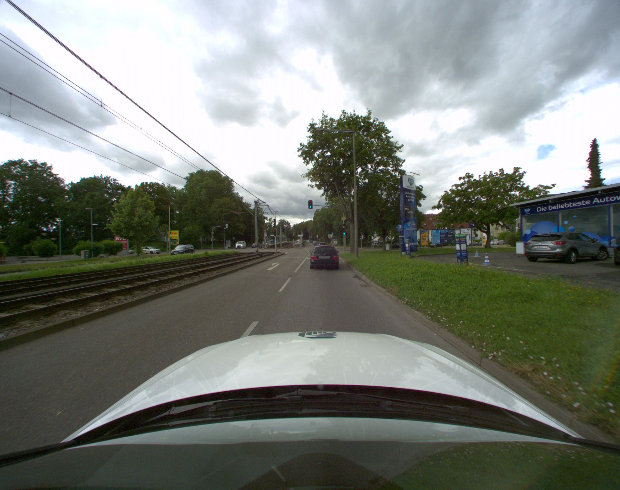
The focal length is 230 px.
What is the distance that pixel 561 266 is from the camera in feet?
35.7

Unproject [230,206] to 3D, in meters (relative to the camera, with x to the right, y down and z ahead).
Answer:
(-27.16, -11.93, 74.97)

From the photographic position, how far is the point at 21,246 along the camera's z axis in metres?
46.7

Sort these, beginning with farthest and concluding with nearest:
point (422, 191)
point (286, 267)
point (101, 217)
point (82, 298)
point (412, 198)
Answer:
point (101, 217)
point (422, 191)
point (412, 198)
point (286, 267)
point (82, 298)

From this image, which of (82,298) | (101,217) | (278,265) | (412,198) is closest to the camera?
(82,298)

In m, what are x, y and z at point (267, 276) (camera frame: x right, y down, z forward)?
(-2.19, 1.52, 10.87)

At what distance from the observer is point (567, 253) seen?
1181cm

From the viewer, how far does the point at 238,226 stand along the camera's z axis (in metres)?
75.1

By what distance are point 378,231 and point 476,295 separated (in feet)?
75.3

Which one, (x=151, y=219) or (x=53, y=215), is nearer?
(x=151, y=219)

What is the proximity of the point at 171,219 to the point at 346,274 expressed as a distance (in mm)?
69669

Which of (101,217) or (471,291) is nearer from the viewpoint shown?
(471,291)

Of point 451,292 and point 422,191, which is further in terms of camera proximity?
point 422,191

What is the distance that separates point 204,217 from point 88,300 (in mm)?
63934

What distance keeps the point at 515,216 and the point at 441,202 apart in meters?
10.0

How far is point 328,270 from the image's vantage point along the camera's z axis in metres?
13.4

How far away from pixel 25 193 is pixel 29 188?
3.01 metres

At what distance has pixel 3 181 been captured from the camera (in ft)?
162

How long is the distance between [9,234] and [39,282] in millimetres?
60158

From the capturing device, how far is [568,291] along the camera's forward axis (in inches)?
185

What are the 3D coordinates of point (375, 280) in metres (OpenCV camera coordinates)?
(2.28, 1.35, 8.62)

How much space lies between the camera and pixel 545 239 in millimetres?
12541

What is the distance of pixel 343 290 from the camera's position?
7.79m
